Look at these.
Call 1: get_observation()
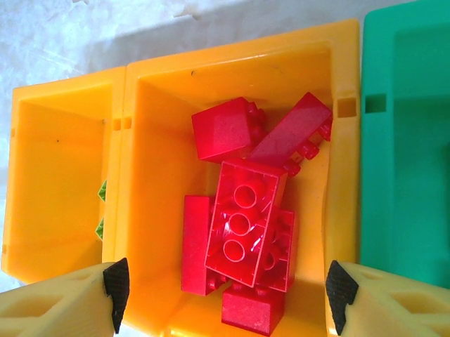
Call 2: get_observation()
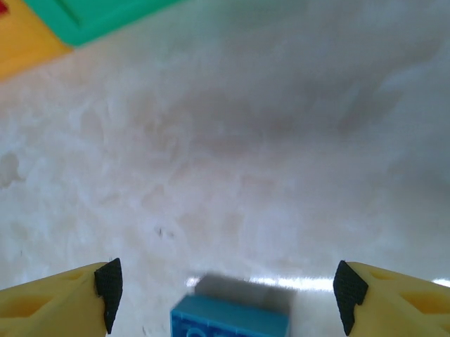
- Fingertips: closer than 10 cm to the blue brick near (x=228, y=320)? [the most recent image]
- Yep.
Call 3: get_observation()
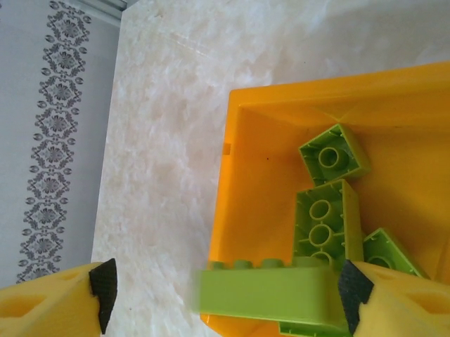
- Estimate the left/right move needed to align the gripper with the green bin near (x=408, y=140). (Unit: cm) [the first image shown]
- Right 10.4 cm.
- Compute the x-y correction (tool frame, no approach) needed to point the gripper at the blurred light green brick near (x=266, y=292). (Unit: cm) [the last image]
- Right 1.8 cm, down 2.8 cm.
